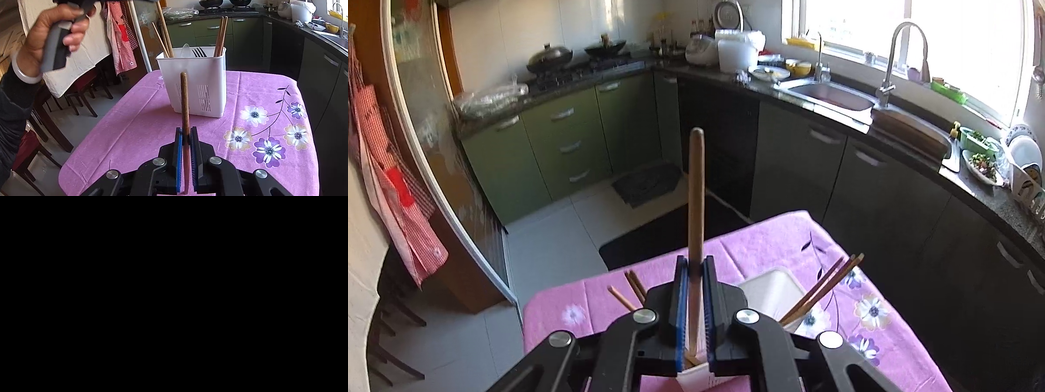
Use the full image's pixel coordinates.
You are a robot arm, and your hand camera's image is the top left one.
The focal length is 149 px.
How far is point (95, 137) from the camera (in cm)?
36.7
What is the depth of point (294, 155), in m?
0.218
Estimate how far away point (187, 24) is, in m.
1.620
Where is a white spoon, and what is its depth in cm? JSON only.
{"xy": [186, 50], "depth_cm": 33.3}
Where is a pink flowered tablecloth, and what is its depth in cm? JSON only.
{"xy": [127, 131], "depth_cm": 37.0}
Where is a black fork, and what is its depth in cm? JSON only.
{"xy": [199, 52], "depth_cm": 32.2}
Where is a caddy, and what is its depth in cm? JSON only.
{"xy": [197, 85], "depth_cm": 31.1}
